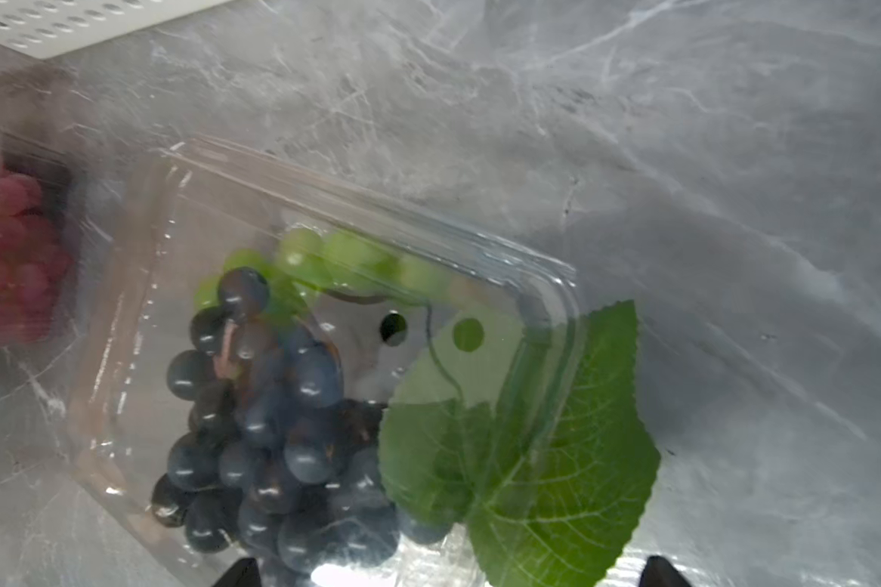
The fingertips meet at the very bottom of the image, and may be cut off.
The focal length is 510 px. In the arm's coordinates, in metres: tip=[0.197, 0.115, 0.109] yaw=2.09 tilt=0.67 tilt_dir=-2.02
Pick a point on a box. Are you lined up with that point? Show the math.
Box: at (179, 207)
Spot straight below the gripper: (519, 513)
Error right in the image ~ -0.208 m
Error up in the image ~ 0.107 m
Image right, in the arm's axes = (cos(yaw), sin(yaw)) = (cos(2.09), sin(2.09)) = (-0.496, 0.868)
Image up, in the arm's axes = (-sin(yaw), cos(yaw)) = (-0.868, -0.496)
Move = error right * image right + error up * image up = -0.208 * (-0.496, 0.868) + 0.107 * (-0.868, -0.496) = (0.010, -0.234) m
New position = tip + move = (0.197, 0.115) + (0.010, -0.234) = (0.207, -0.119) m
Length of the move = sqrt(0.010**2 + (-0.234)**2) = 0.234 m
Lined up (within 0.02 m)? 0.234 >= 0.02, so no
